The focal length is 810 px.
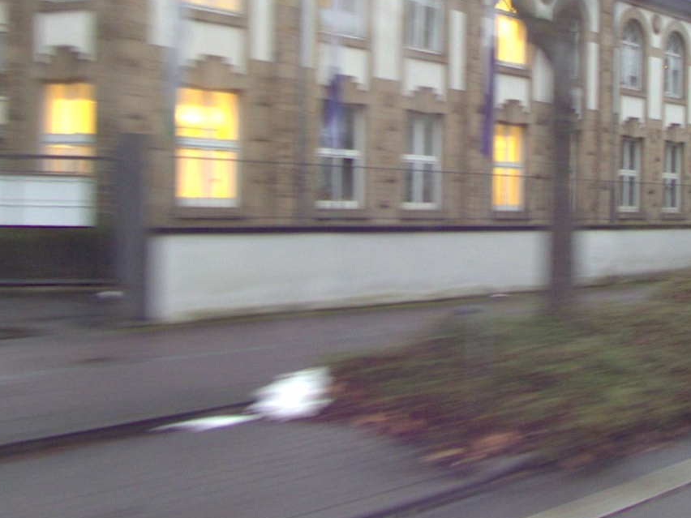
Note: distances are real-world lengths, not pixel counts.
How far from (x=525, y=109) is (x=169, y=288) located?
14.3 meters

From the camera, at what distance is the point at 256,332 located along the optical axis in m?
8.55

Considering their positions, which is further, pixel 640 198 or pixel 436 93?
pixel 640 198

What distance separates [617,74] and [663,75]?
2.54 meters

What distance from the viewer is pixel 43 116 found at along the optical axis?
15524mm

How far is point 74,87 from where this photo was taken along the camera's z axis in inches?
601

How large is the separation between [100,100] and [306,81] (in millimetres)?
4328

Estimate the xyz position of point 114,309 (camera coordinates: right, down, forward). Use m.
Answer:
(-2.65, 0.55, 9.57)

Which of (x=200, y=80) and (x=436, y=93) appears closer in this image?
(x=200, y=80)

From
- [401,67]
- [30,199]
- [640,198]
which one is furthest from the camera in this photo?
[640,198]

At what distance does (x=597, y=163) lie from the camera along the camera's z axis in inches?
901

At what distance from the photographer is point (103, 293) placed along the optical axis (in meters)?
10.9

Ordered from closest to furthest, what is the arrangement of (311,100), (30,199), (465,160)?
1. (30,199)
2. (311,100)
3. (465,160)

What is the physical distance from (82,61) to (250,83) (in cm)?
313

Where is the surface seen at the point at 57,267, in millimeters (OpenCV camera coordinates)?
(-3974, 93, 11534)

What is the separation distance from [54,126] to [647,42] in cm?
1767

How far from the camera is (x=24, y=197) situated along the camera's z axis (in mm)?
11124

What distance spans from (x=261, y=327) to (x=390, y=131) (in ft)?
33.2

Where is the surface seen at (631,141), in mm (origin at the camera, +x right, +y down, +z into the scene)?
(8913, -3517, 24300)

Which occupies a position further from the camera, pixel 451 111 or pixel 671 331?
pixel 451 111

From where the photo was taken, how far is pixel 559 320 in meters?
6.64

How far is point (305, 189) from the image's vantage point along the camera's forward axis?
1708 centimetres

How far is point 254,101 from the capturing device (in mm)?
16188
